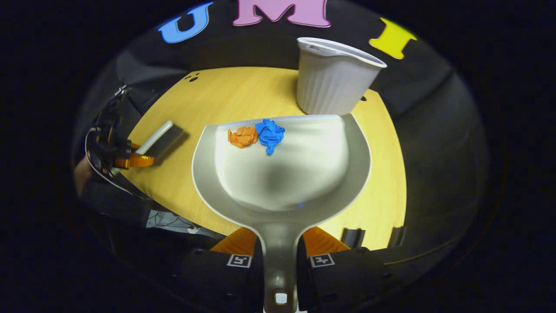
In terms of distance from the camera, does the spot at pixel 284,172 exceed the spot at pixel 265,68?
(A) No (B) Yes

(A)

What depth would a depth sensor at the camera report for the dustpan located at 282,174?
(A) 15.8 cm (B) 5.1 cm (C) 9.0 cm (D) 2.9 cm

(A)

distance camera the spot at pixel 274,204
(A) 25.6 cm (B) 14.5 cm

(B)

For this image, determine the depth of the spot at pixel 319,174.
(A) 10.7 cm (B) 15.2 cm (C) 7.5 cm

(B)

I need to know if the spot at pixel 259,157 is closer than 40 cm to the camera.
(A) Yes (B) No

(A)

